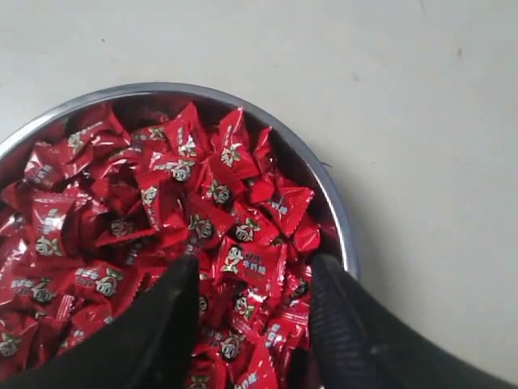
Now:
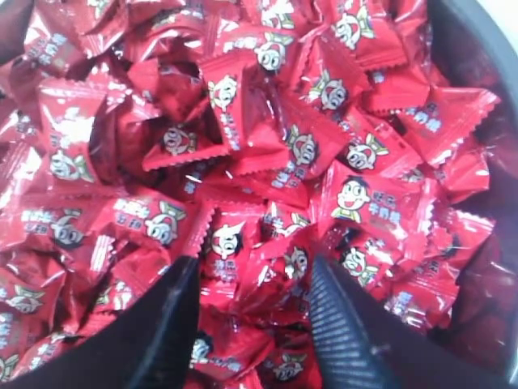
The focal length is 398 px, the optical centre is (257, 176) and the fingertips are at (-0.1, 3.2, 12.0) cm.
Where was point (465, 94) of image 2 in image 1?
[297, 190]
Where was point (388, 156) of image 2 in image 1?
[260, 232]
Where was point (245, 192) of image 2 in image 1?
[167, 261]
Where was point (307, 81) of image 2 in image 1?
[204, 186]
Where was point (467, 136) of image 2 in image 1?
[302, 216]
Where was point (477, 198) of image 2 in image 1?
[313, 254]
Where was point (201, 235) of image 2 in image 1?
[134, 291]
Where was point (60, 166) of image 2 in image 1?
[41, 246]
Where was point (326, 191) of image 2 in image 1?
[220, 256]
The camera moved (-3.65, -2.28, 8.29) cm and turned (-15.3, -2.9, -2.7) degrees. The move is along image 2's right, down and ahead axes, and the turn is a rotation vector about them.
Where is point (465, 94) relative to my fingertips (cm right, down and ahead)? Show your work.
Match in image 1: (297, 190)
Lens distortion: small
Without the rotation = (297, 190) rotated by (15.3, 2.9, 2.7) degrees = (321, 84)
Disparity in x = 321 − 465 = -144 px
Pixels from centre = 321 − 257 = 64 px
Depth = (focal length × move right − pixels from centre × move ahead) ÷ disparity = (398 × (-3.65) − 64 × 8.29) ÷ (-144) = (-1452.7 − 530.56) ÷ (-144) = -1983.26 ÷ (-144) = 13.8 cm
Right of the camera = (x − centre x) × depth ÷ focal length = (465 − 257) × 13.8 ÷ 398 = 7.2 cm
Down from the camera = (y − centre y) × depth ÷ focal length = (94 − 176) × 13.8 ÷ 398 = -2.8 cm
From the fingertips = (right, down, depth) − fingertips = (7.2, -2.8, 13.8) − (-0.1, 3.2, 12.0) = (7.3, -6.0, 1.8) cm
Would closing now pinch that exact spot? no
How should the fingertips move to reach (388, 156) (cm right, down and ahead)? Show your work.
Match in image 1: (260, 232)
Lens distortion: small
Without the rotation = (260, 232) rotated by (15.3, 2.9, 2.7) degrees = (280, 126)
Disparity in x = 280 − 388 = -108 px
Pixels from centre = 280 − 257 = 23 px
Depth = (focal length × move right − pixels from centre × move ahead) ÷ disparity = (398 × (-3.65) − 23 × 8.29) ÷ (-108) = (-1452.7 − 190.67) ÷ (-108) = -1643.37 ÷ (-108) = 15.2 cm
Right of the camera = (x − centre x) × depth ÷ focal length = (388 − 257) × 15.2 ÷ 398 = 5.0 cm
Down from the camera = (y − centre y) × depth ÷ focal length = (156 − 176) × 15.2 ÷ 398 = -0.8 cm
From the fingertips = (right, down, depth) − fingertips = (5.0, -0.8, 15.2) − (-0.1, 3.2, 12.0) = (5.1, -4.0, 3.2) cm
Would closing now pinch that exact spot? no
